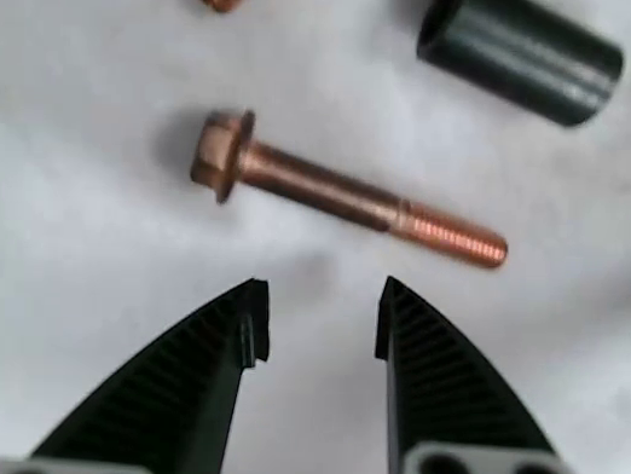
The black sleeve at pixel (x=520, y=45) and the copper bolt at pixel (x=343, y=190): distance?
Answer: 0.046 m
For the black sleeve at pixel (x=520, y=45) and the copper bolt at pixel (x=343, y=190), whose distance to the camera is larger?
Answer: the copper bolt
Less than 0.16 m from the camera: is that where the spot at (x=481, y=69) is? (Y/N)
Answer: Y
How far away from the viewer does the spot at (x=432, y=439) sit?
Answer: 0.085 m
Estimate the camera's range to the spot at (x=91, y=427).
Answer: 0.086 m
What distance is the spot at (x=281, y=396) from the camera at?
Answer: 0.161 m
